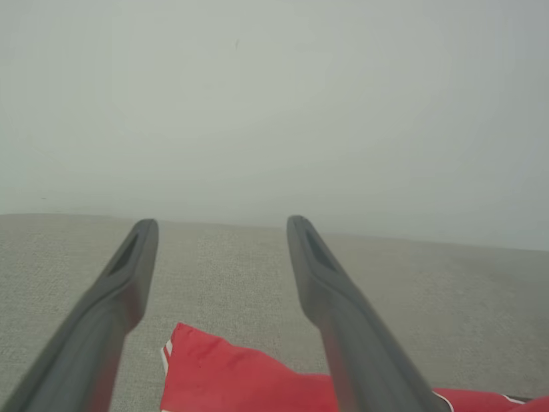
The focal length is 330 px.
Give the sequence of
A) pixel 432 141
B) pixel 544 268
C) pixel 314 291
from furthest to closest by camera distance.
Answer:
pixel 432 141, pixel 544 268, pixel 314 291

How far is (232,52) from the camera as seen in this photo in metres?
0.548

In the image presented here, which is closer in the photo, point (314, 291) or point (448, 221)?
point (314, 291)

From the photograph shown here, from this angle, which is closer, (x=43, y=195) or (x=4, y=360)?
(x=4, y=360)

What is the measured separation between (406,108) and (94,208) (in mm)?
649

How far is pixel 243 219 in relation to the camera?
2.252 feet

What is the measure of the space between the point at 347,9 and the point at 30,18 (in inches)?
20.70

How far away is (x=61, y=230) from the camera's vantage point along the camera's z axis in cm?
41.6

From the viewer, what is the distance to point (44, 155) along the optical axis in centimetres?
59.5

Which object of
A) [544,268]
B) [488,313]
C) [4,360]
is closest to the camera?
[4,360]

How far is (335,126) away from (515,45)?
333mm

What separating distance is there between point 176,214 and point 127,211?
10.4cm

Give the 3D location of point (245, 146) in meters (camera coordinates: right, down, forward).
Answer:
(-0.056, -0.116, 0.621)

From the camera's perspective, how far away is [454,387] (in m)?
0.284

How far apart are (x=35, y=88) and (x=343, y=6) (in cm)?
55.6

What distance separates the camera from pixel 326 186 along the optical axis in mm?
674

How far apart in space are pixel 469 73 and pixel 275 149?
367 millimetres

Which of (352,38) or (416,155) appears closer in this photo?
(352,38)

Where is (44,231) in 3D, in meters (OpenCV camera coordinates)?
(-0.312, 0.034, 0.411)

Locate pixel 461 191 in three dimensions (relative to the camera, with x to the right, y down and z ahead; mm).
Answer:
(381, -31, 707)

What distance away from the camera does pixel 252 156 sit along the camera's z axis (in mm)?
632

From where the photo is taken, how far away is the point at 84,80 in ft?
1.776

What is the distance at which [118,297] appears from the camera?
70 millimetres
